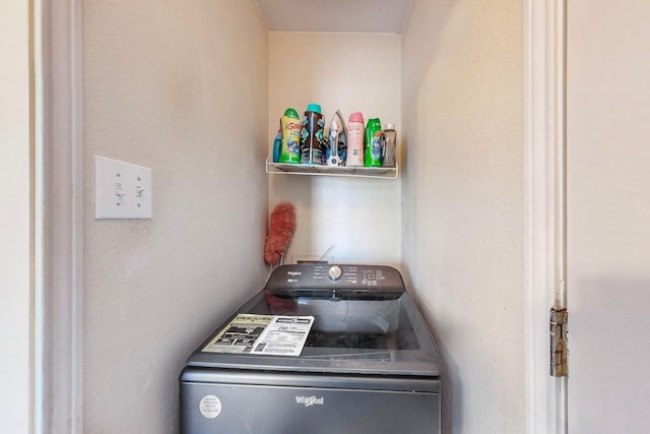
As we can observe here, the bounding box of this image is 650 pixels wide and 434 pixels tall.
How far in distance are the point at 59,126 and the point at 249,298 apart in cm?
102

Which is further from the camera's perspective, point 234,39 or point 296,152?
point 296,152

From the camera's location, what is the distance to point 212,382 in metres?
0.66

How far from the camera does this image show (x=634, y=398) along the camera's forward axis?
36cm

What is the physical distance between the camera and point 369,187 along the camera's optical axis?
66.5 inches

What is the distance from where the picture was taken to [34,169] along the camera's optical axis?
410 millimetres

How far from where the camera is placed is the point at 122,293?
1.86 feet

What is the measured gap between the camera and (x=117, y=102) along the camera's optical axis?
556 millimetres

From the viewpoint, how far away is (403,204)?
1.60 metres

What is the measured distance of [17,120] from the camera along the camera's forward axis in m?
0.40

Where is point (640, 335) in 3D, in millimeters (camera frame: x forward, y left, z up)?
(355, -391, -147)

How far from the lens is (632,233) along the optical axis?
364mm

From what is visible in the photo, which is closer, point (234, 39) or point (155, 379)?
point (155, 379)

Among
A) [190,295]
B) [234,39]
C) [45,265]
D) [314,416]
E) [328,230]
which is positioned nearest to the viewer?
[45,265]

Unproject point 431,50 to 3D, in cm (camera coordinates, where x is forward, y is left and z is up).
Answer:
(105, -39, 61)

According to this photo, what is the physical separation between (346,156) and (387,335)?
86 cm

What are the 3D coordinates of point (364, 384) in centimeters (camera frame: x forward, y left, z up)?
(63, -9, -37)

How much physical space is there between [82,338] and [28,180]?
10.4 inches

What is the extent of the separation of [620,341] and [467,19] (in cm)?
76

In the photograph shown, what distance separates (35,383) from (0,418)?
0.07m

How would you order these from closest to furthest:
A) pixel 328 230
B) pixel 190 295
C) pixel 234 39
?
pixel 190 295 < pixel 234 39 < pixel 328 230

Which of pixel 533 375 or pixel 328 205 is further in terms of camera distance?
pixel 328 205

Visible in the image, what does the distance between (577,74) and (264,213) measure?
1.38 metres
